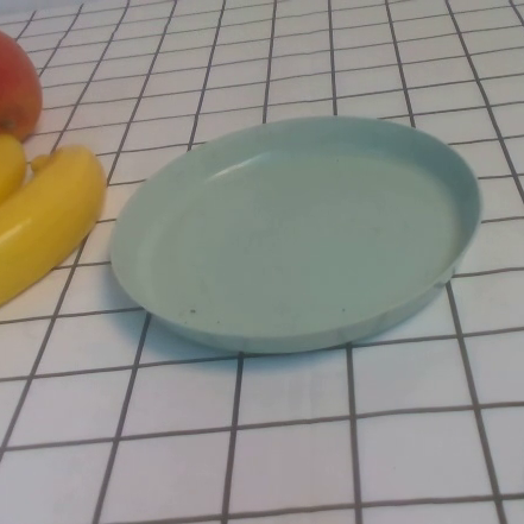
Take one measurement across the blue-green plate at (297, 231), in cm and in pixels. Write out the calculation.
Actual size ~ 19.1 cm
Edge pixels: (111, 258), (480, 212)
Size in the image = sqrt((480 - 111)**2 + (258 - 212)**2) = 372 px
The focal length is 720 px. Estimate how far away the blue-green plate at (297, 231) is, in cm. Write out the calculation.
Depth = focal length * actual size / size in the image = 720 * 19.1 / 372 = 37.0 cm
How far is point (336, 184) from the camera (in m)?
0.426
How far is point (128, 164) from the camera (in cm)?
48.4
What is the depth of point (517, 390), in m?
0.302
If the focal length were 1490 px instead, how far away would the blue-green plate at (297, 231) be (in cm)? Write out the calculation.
Depth = focal length * actual size / size in the image = 1490 * 19.1 / 372 = 76.5 cm
